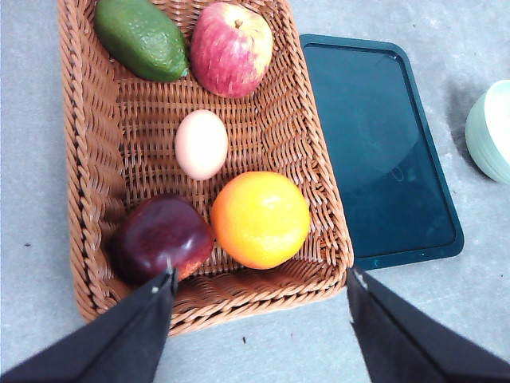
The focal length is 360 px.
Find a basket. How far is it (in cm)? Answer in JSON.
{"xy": [88, 159], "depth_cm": 24.3}
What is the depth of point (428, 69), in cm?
48.5
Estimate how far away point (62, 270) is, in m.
0.274
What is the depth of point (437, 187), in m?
0.423
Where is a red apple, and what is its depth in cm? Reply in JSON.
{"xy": [232, 48], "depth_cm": 29.2}
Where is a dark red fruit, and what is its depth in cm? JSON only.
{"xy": [160, 238], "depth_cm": 23.5}
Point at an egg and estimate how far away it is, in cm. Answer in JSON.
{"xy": [201, 144], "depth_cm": 28.9}
